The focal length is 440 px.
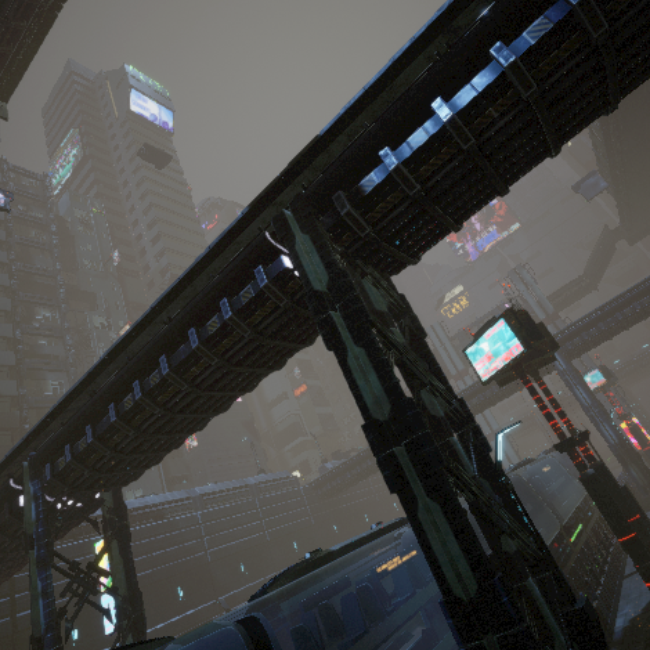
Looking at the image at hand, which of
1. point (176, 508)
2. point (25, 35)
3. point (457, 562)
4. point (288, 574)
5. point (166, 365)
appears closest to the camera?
point (457, 562)

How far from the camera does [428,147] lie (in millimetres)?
8549

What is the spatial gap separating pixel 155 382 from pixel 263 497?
30.9m

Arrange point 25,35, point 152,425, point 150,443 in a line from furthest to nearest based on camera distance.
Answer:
point 25,35
point 150,443
point 152,425

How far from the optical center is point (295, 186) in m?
10.0

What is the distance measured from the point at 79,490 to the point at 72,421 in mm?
2704

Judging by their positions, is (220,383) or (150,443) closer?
(220,383)

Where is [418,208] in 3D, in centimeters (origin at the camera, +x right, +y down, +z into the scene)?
(199, -248, 915)

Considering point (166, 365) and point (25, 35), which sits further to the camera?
point (25, 35)

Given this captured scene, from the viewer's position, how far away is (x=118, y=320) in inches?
2230

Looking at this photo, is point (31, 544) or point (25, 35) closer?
point (31, 544)

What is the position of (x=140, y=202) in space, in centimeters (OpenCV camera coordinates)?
(-2841, -1912, 6985)

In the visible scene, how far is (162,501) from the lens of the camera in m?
34.1

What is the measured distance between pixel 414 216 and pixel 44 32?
2189 centimetres

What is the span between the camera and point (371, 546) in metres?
46.8

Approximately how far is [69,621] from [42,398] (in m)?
33.7

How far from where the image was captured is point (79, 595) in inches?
627

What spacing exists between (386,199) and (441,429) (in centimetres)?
525

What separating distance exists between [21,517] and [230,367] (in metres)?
11.1

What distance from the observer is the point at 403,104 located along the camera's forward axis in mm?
8502

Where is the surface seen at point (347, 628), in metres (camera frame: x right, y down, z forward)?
(0.48, 6.01, 9.02)

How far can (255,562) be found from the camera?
36349mm

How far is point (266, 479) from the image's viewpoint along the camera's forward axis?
140 feet
